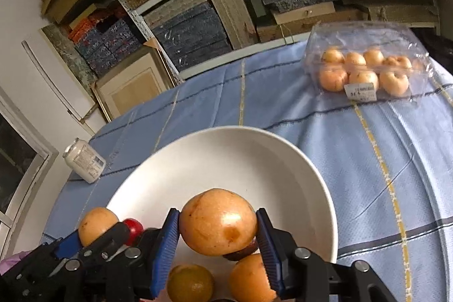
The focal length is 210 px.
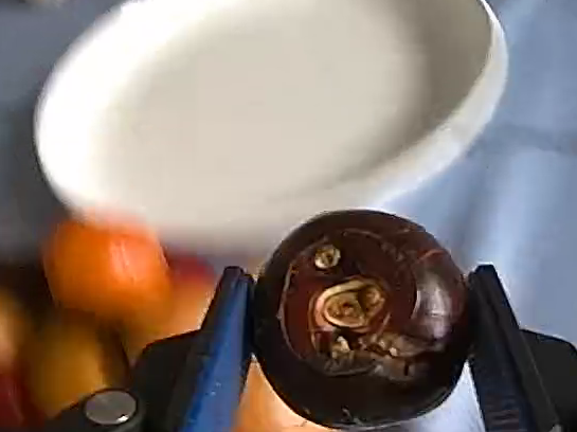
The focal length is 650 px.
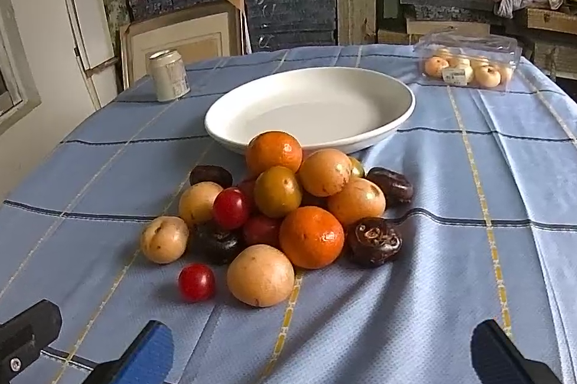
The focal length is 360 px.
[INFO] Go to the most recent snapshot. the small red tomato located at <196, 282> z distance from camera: 24 centimetres.
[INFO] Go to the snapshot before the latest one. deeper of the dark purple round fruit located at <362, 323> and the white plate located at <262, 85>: The white plate.
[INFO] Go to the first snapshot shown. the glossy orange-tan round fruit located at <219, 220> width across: 4 centimetres.
